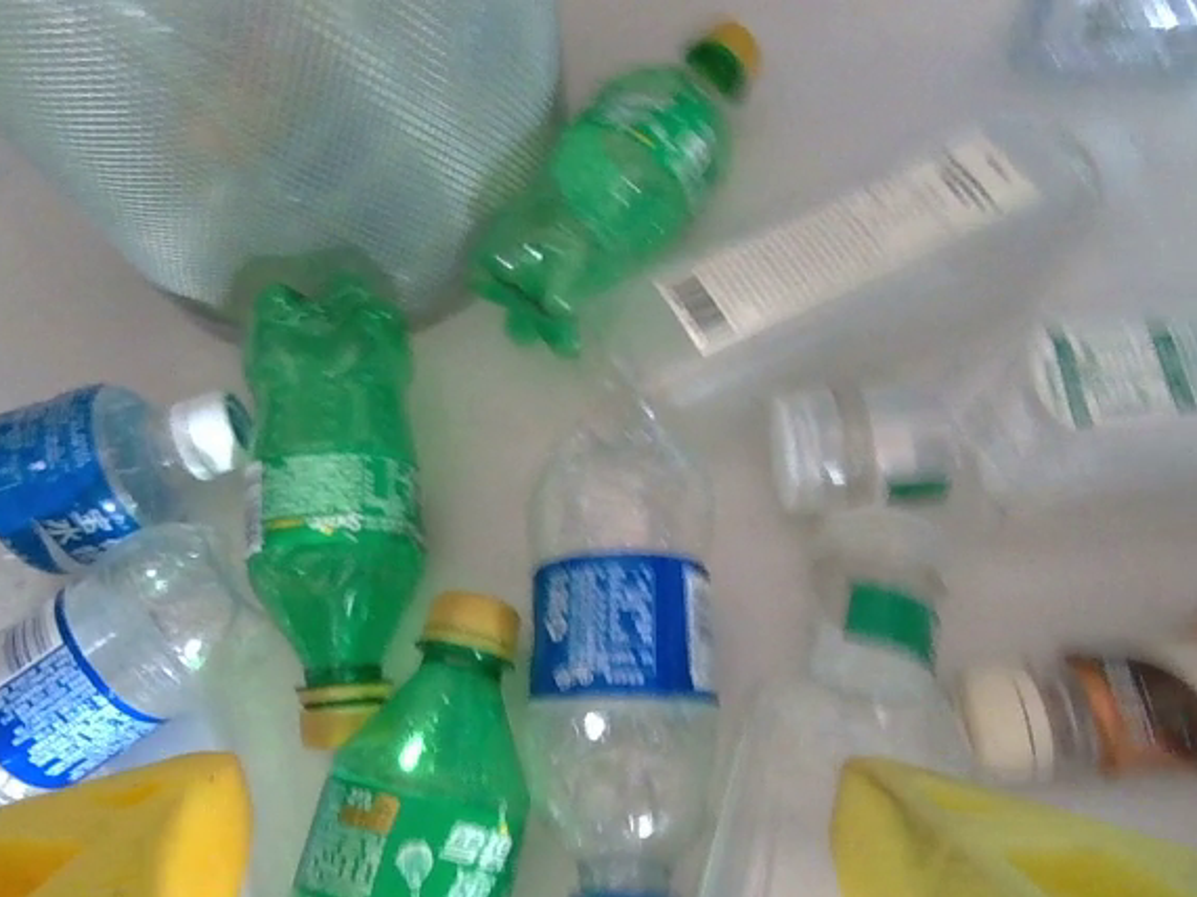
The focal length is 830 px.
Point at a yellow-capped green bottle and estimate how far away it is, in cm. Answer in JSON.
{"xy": [634, 168], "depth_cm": 30.3}
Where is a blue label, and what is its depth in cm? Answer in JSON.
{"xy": [53, 508], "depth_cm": 28.4}
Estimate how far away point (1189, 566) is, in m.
0.27
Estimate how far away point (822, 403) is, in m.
0.26
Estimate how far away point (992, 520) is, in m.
0.26
